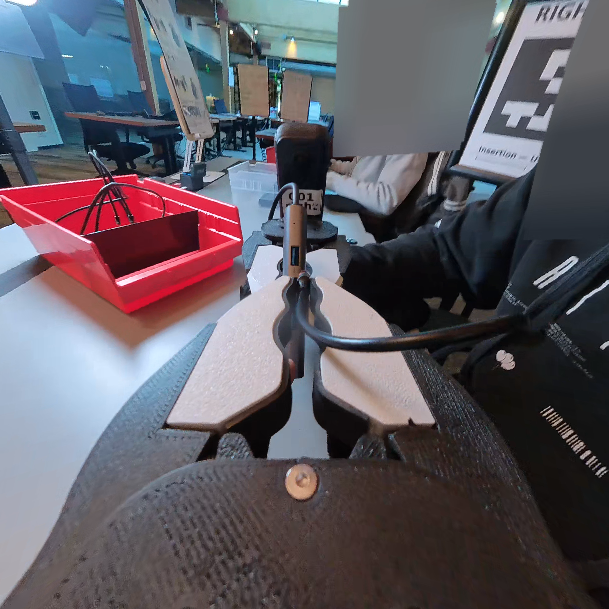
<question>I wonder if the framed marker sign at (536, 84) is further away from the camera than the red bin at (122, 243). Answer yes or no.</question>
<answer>yes</answer>
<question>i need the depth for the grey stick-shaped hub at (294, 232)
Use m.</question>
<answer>Roughly 0.162 m.</answer>
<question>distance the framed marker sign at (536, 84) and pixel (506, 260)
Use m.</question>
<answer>approx 0.440 m</answer>
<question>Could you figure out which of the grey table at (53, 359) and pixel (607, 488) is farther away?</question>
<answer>The grey table at (53, 359) lies farther out.</answer>
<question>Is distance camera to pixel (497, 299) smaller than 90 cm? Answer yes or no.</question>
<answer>yes</answer>
